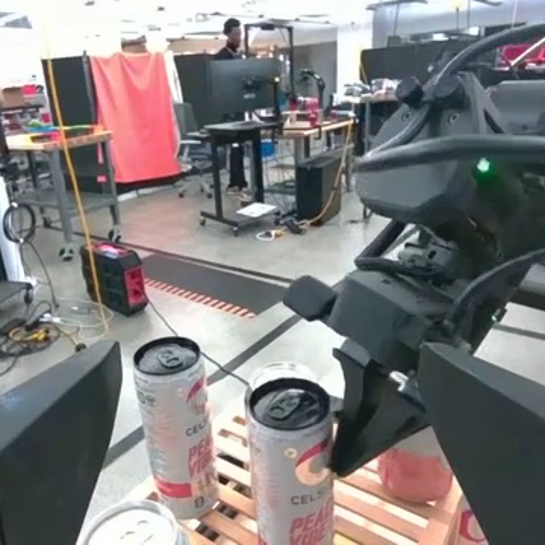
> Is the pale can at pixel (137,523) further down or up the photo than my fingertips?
Down
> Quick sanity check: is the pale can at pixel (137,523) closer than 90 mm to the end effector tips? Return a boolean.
False
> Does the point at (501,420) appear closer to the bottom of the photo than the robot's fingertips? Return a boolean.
True
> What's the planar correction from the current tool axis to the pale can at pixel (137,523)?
Left: 62 mm and down: 174 mm
